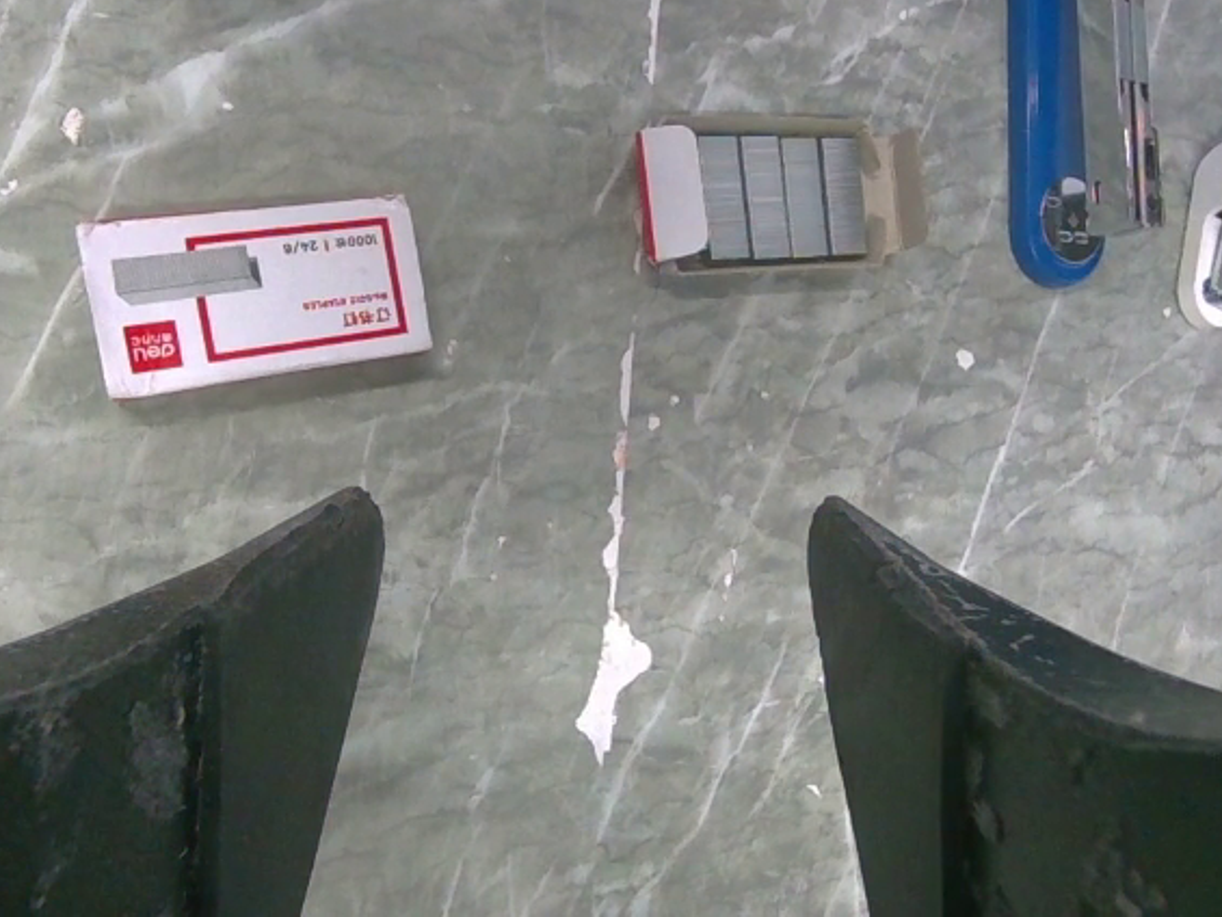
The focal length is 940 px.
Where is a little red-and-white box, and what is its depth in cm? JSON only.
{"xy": [238, 295], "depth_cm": 20.1}
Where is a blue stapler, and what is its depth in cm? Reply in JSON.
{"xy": [1080, 117], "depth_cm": 30.0}
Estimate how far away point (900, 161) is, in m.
0.270
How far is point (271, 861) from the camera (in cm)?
10.6
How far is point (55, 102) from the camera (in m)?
0.201
